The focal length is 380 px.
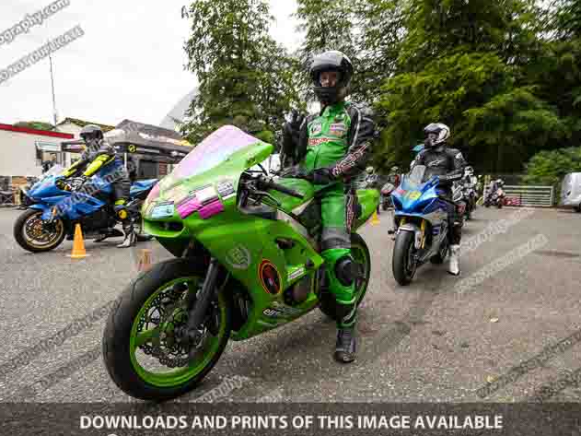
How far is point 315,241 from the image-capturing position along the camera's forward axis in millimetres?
2777

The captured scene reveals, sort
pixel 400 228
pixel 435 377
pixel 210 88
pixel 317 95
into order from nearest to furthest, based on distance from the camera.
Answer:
pixel 435 377, pixel 317 95, pixel 400 228, pixel 210 88

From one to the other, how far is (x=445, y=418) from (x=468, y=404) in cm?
22

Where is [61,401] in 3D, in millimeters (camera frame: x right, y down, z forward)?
(-1251, 999, 2083)

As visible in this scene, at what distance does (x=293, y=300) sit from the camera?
2476 mm

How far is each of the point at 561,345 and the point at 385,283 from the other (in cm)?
199

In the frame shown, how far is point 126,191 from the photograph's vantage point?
7.06 m

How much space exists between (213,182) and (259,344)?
1.42m

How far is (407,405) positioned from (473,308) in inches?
79.5

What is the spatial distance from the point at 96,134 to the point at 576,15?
26.7m

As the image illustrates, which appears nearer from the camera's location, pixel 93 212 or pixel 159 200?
pixel 159 200

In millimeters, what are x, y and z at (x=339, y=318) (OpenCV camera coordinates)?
(351, 723, 2741)

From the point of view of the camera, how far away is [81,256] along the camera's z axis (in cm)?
605

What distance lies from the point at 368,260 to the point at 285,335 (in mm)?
1082

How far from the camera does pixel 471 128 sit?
64.9 ft

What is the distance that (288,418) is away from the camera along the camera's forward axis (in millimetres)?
1949

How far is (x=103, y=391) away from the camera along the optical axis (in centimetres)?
217

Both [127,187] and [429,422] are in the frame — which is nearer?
[429,422]

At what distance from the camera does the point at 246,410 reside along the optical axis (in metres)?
2.00

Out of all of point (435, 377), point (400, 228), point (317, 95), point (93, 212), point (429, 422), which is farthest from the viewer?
point (93, 212)

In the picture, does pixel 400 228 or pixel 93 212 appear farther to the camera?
pixel 93 212

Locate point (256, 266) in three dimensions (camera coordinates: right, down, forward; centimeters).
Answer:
(-19, 28, 217)

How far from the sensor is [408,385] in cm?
226
